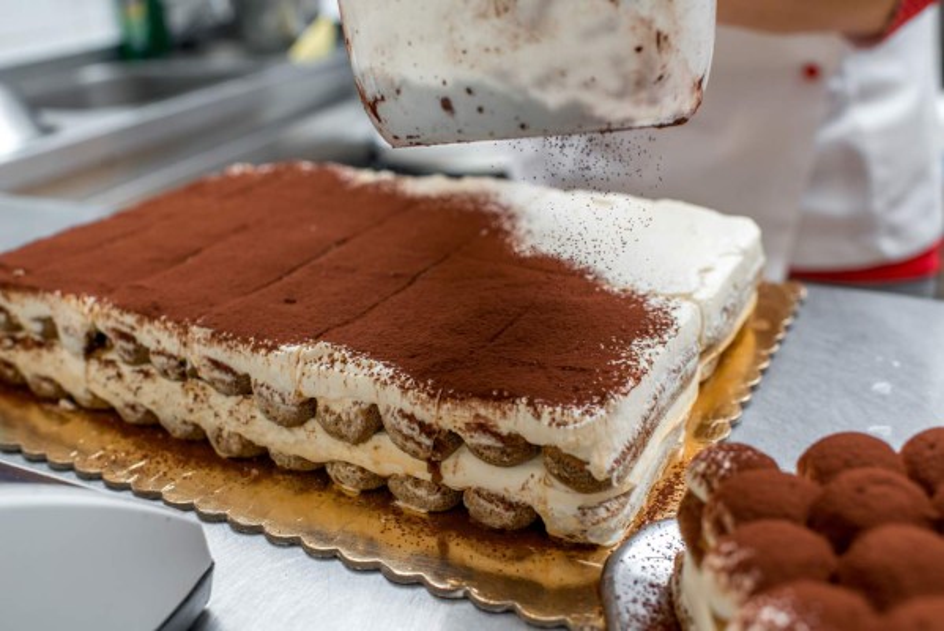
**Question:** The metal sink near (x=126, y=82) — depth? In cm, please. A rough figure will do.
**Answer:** 194cm

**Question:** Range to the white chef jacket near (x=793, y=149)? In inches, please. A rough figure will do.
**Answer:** 46in

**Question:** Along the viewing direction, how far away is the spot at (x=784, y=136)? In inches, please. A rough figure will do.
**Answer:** 47in

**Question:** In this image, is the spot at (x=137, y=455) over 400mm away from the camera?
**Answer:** Yes

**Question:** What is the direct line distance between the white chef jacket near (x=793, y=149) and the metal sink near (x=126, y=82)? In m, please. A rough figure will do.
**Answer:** 1.06m

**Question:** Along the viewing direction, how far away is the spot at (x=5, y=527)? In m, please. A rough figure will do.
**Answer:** 0.68m

